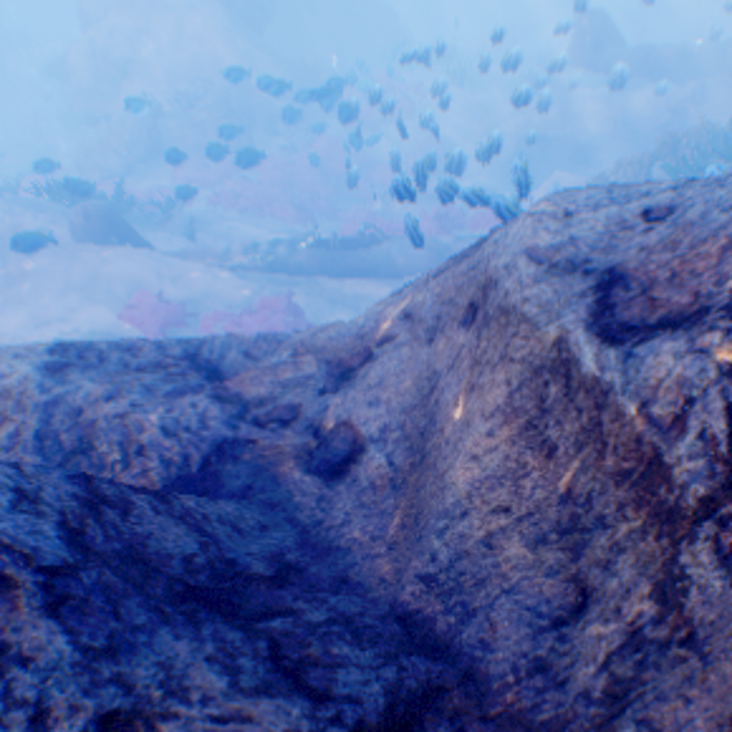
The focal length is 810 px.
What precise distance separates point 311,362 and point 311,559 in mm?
1807

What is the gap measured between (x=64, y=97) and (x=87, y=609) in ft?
141

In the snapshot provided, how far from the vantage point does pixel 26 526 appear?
12.0ft

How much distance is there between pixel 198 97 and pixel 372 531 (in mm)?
29613

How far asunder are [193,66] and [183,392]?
101ft

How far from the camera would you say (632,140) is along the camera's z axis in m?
30.4

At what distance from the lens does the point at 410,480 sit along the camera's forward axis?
15.6 ft

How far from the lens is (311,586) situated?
4.18 metres

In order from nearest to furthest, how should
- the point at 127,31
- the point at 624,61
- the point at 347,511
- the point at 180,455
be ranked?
the point at 347,511 < the point at 180,455 < the point at 624,61 < the point at 127,31

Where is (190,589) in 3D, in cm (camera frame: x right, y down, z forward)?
(-87, 112, 392)

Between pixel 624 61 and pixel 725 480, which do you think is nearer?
pixel 725 480

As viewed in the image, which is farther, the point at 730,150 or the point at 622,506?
the point at 730,150

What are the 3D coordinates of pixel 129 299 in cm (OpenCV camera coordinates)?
(-492, -123, 1781)

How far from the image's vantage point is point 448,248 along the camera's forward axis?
770 inches

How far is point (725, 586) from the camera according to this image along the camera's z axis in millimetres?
3203

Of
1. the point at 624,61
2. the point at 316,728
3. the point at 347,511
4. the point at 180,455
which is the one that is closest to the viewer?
the point at 316,728

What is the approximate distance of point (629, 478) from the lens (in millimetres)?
3743

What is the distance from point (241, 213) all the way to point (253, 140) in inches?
290

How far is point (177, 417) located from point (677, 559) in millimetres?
3300

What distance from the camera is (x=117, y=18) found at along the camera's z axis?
36.4 meters

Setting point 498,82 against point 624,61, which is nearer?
point 624,61

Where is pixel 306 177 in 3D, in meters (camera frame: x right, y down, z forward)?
(-1.92, -6.01, 28.89)

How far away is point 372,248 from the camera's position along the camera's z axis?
19.8 metres
